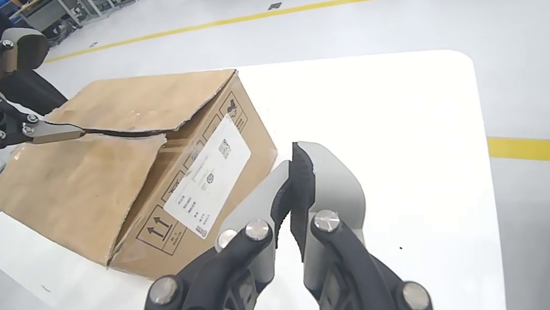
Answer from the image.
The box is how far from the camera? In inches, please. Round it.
It's roughly 10 in from the lens.

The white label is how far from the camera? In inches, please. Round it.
It's roughly 11 in from the lens.

